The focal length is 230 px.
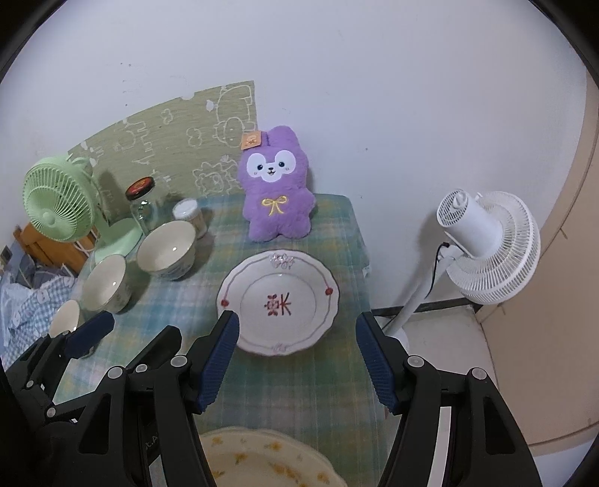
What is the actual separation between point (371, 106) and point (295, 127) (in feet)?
0.532

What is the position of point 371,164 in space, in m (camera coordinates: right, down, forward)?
(0.166, -0.207, 0.472)

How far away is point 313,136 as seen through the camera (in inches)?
16.85

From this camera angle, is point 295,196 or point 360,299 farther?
point 295,196

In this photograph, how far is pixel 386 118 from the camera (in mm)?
387

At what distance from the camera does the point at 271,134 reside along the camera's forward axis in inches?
15.72

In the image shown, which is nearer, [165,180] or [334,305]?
[334,305]

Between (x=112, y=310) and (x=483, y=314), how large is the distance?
1461mm

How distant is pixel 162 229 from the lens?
0.388 meters

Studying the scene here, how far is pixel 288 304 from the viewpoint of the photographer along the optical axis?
13.31 inches

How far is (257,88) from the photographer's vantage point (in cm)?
34.9

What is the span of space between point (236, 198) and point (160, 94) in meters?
0.313

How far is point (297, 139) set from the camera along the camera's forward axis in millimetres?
413

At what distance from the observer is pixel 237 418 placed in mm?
232

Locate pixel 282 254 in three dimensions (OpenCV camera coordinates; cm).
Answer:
(-2.4, -0.4, 37.0)

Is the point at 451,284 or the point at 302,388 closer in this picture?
the point at 302,388

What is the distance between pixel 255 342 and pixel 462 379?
0.254m
